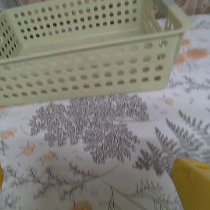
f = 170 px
[request] If the hand keeps moving straight where it points, how far until the fingertips are level with the basket at (72, 65) (cm)?
[reply] 13.1 centimeters from the fingertips.
[request] hmm, the basket at (72, 65)... left of my hand or right?
[reply] Left, judging by the image.
[request] vertical offset, wrist-cam image, gripper line to the basket at (72, 65)
Use cm.
[reply] Go 2.6 centimeters up.
